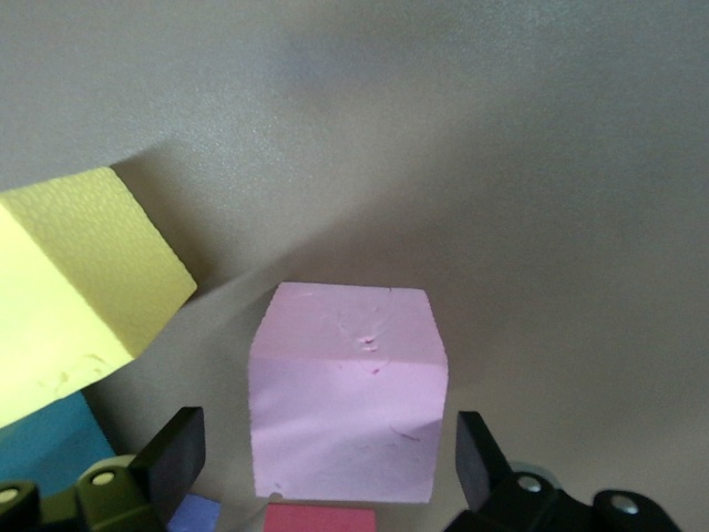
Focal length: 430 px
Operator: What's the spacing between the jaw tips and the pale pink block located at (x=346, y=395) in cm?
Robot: 4
